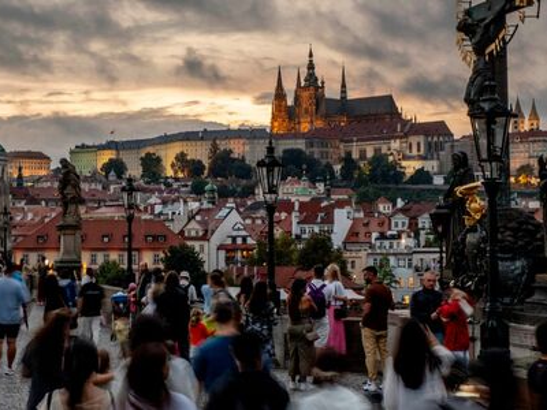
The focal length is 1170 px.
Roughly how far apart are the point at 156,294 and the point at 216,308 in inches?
123

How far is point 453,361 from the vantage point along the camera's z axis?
296 inches

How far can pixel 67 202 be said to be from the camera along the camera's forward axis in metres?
26.9

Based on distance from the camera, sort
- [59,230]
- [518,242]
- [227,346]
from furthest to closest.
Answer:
[59,230], [518,242], [227,346]

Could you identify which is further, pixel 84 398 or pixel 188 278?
pixel 188 278

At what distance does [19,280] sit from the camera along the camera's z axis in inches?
524

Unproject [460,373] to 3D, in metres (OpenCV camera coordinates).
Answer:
(1.23, 1.11, 7.74)

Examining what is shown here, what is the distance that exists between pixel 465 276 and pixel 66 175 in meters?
13.1

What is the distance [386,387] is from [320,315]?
540 cm

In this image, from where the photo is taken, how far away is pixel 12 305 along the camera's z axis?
1281cm

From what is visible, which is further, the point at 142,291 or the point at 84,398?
the point at 142,291

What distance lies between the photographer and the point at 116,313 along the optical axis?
13.5 metres

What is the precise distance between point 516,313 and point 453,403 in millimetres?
7558

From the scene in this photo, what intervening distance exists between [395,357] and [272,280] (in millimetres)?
8515

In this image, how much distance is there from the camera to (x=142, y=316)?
23.5ft

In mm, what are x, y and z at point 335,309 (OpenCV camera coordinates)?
(652, 1097, 12320)

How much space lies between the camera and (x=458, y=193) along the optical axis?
55.8 feet

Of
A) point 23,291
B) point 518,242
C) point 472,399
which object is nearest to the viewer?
point 472,399

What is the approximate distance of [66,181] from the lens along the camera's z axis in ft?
87.3

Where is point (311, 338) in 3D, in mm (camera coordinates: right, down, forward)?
(368, 1308, 11517)

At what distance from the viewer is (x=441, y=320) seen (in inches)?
404

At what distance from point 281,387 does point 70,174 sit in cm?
2158
